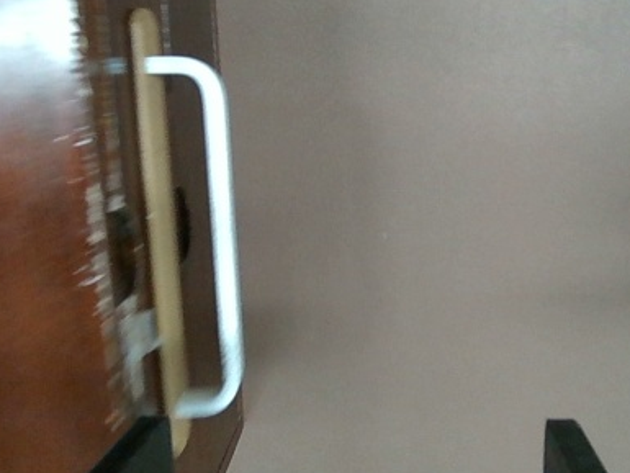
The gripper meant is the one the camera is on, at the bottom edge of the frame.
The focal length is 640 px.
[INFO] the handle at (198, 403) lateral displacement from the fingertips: 8 cm left
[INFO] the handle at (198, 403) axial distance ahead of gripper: 13 cm
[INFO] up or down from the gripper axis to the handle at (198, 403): down
